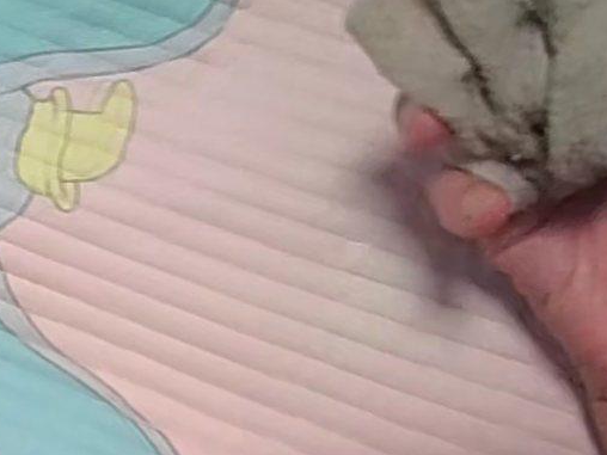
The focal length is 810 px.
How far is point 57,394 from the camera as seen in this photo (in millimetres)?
274

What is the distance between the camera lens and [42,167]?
28.1cm

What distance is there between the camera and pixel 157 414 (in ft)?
0.899

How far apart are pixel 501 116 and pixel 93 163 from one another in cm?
14.4

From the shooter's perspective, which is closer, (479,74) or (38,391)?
(479,74)

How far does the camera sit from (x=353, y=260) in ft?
0.919

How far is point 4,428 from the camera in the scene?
26.9 cm

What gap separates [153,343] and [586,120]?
15.6cm

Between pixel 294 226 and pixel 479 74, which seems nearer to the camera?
pixel 479 74

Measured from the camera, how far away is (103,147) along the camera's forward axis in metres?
0.283

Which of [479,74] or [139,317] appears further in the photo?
[139,317]

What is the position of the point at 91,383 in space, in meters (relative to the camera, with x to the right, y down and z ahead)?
(-0.075, 0.055, 0.276)

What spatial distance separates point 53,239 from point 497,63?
16.0 cm

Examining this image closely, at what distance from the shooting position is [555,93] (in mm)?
195

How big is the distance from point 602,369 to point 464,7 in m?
0.113

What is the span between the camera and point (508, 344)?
27.5 centimetres

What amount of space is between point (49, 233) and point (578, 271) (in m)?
0.171

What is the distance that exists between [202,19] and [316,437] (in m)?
0.152

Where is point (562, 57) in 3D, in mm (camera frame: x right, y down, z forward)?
(55, -36, 192)

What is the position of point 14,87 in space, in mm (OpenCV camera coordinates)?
(-105, -51, 288)

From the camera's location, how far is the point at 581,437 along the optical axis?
0.271 metres
